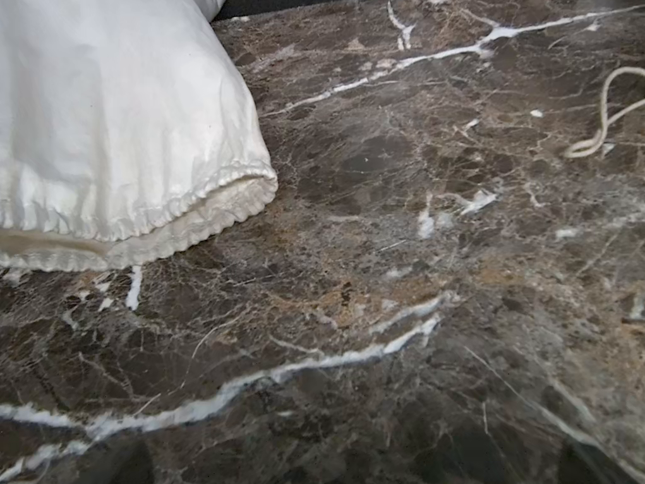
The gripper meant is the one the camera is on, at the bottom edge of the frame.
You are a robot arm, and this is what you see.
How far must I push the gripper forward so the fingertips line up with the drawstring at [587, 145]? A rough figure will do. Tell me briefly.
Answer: 16 cm ahead.
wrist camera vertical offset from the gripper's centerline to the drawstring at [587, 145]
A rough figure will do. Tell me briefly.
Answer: It's 2 cm up.
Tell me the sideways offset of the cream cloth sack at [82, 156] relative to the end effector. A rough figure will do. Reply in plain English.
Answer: Roughly 14 cm to the left for the cream cloth sack at [82, 156].
